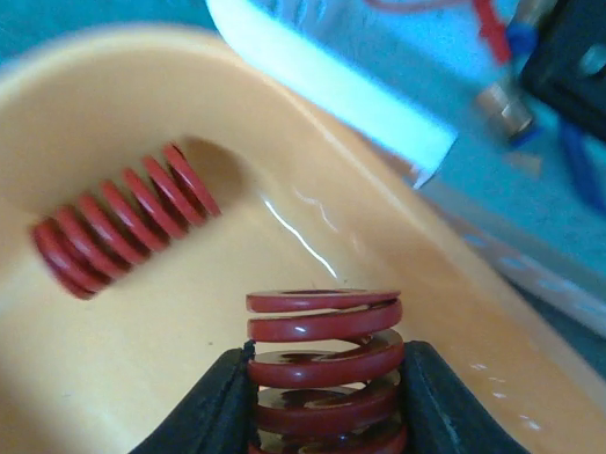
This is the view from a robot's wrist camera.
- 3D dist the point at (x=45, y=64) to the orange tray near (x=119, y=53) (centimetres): 1.6
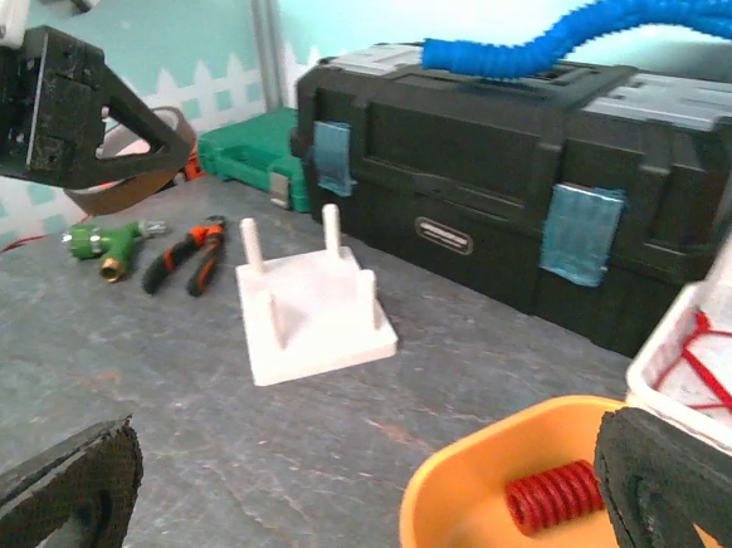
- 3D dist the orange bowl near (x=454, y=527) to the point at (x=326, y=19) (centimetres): 67.7
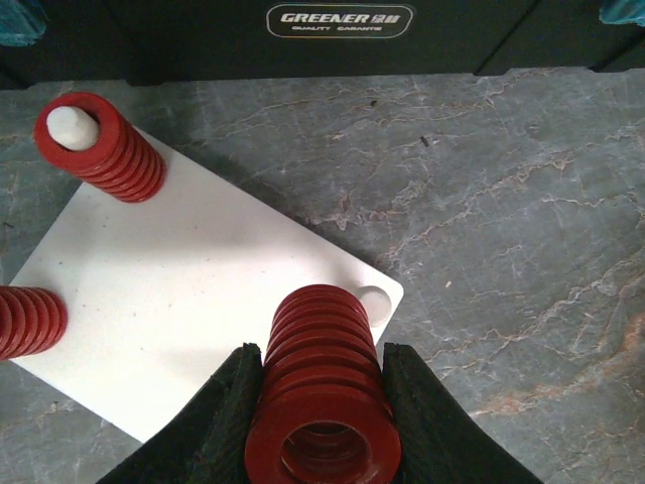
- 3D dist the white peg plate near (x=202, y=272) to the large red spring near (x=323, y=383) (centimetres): 12.1
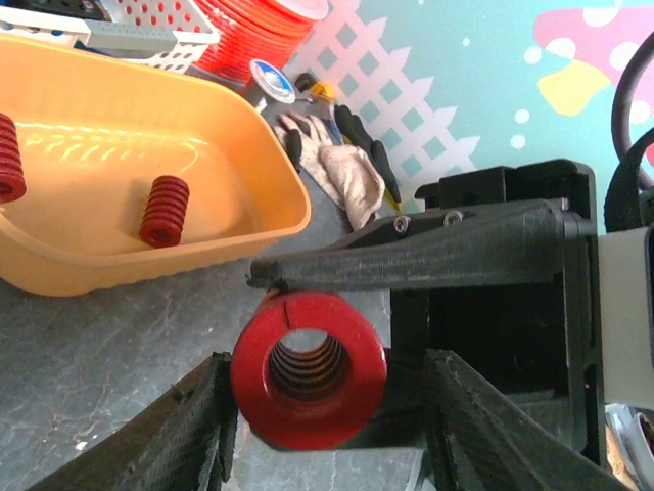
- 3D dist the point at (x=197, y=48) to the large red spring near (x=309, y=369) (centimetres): 37.2
